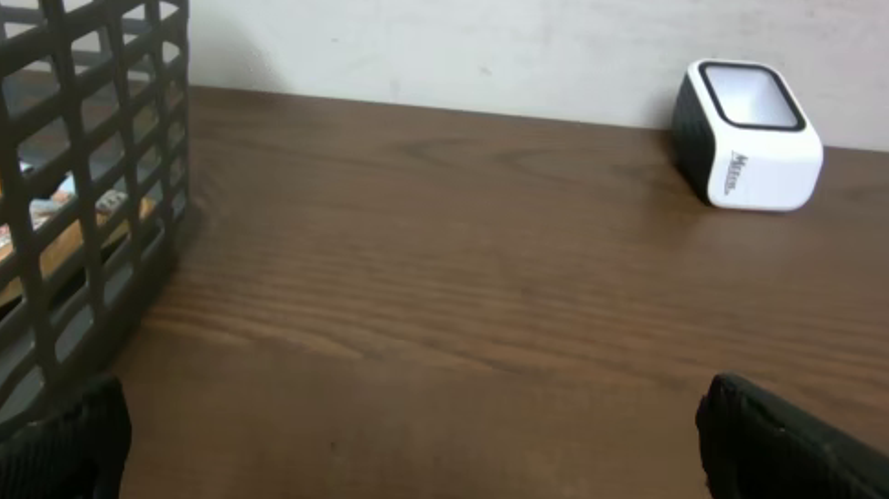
Question: Can you estimate how wide the scanner actually is? Reply in plain English.
Answer: The scanner is approximately 0.122m in width.

Question: At what distance from the camera does the scanner appear? Reply in plain English.
Answer: The distance between the camera and the scanner comes out to 0.449m.

